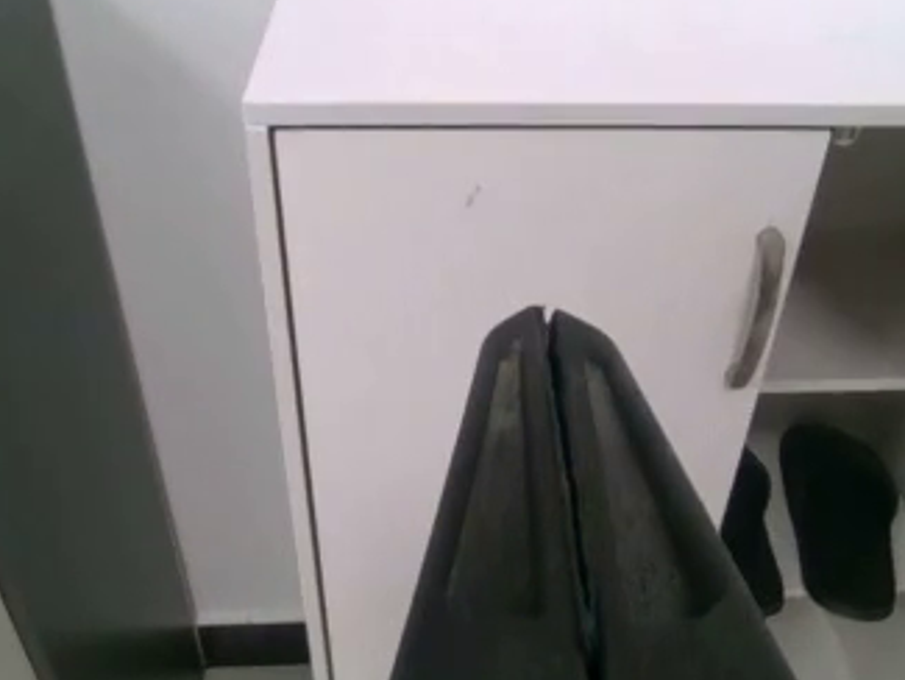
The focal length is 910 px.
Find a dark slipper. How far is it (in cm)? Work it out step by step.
Position in the image: (839, 480)
Edge pixels: (796, 530), (894, 511)
Size in the image = sqrt((894 - 796)**2 + (530 - 511)**2) = 100 px
Actual size ~ 8.8 cm
Distance = focal length * actual size / size in the image = 910 * 8.8 / 100 = 80.1 cm
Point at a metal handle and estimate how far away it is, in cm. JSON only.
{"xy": [769, 243], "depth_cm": 47.3}
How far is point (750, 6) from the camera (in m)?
0.556
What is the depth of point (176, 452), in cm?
92.0
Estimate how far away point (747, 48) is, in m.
0.493
